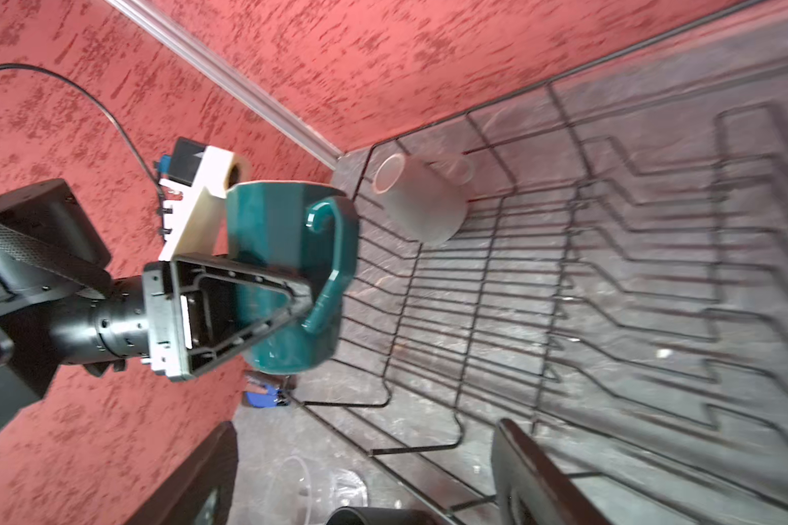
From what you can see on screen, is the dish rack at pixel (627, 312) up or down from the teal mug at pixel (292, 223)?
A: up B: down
B
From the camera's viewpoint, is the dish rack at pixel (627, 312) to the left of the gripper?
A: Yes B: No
B
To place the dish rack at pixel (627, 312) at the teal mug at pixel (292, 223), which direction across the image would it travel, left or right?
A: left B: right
A
